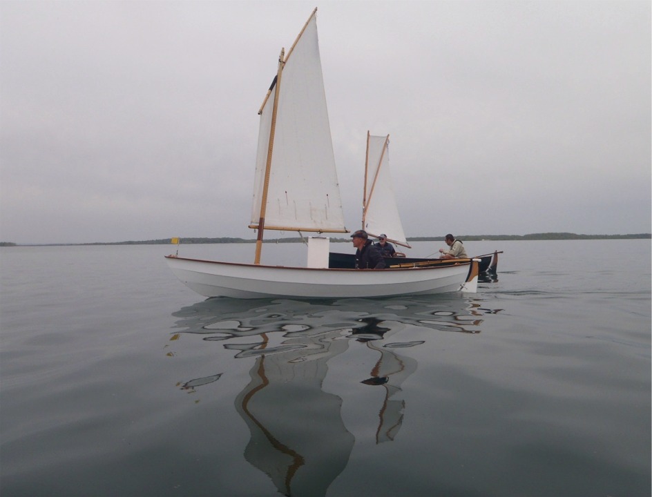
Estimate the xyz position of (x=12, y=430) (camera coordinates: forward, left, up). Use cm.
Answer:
(452, 388, -225)

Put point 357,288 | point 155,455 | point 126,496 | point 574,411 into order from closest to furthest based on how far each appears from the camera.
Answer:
point 126,496 → point 155,455 → point 574,411 → point 357,288

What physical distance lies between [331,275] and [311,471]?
29.9 ft

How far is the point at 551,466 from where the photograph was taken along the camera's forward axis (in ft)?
12.0

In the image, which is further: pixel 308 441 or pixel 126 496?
pixel 308 441

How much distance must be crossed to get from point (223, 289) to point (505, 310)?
31.7 feet

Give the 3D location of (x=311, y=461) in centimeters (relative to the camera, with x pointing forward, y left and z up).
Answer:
(371, 14, -216)

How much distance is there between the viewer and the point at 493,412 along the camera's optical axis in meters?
4.81

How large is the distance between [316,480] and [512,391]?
352 cm

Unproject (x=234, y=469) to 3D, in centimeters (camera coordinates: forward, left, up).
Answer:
(362, 91, -219)

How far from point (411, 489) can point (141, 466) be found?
2.70 metres

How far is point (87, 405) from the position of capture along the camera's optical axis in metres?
5.21

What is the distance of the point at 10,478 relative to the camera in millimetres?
3572

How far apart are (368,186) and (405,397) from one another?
2050 cm

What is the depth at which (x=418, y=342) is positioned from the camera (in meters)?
8.21

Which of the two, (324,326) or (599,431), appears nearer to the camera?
(599,431)

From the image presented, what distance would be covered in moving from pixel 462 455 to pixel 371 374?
94.6 inches

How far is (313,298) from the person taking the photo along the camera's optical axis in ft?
44.0

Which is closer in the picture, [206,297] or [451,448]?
[451,448]

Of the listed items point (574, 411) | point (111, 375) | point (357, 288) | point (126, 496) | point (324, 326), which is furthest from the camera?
point (357, 288)

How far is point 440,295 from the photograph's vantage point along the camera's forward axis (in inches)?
619

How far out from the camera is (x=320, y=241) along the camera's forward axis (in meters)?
13.7

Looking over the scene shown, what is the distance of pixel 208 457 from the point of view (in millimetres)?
3859
